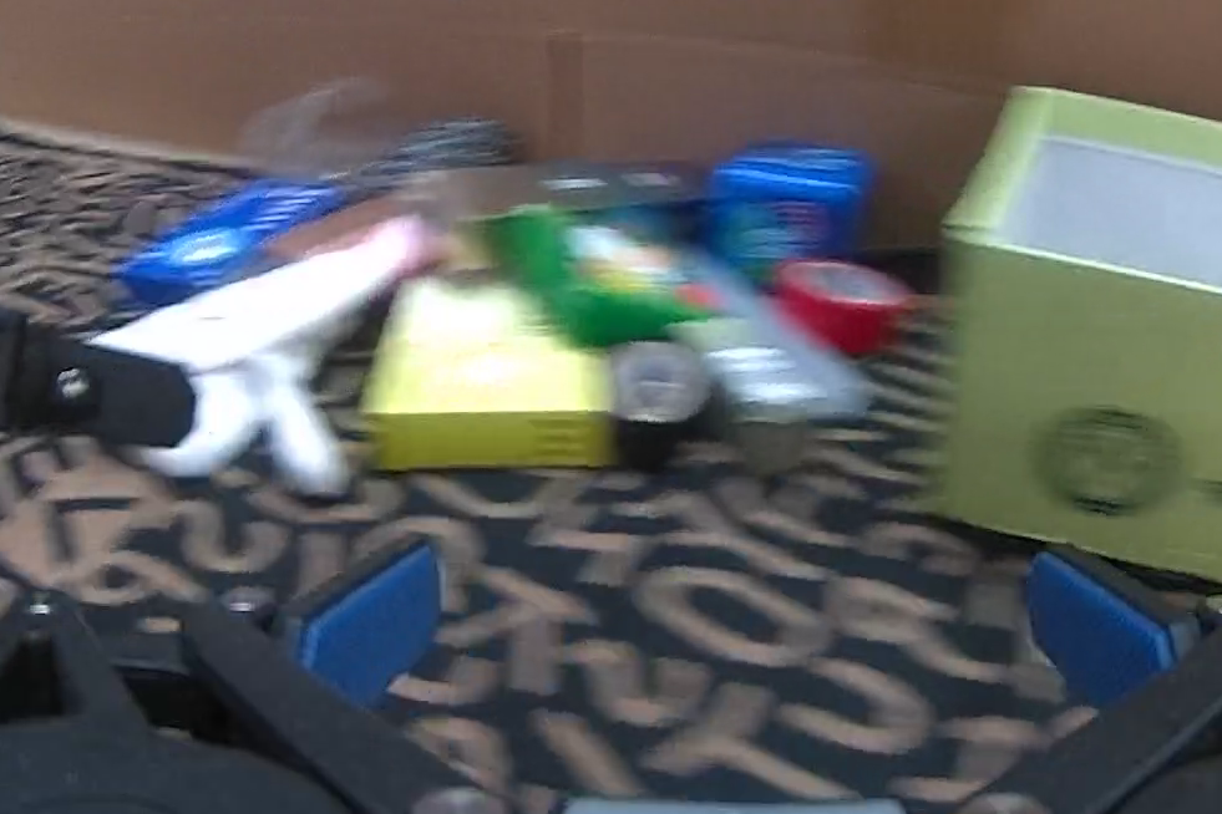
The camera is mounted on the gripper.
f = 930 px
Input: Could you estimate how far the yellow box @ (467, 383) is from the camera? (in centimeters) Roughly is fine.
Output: Approximately 26 cm.
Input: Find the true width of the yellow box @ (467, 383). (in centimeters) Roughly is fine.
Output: Something like 7 cm.
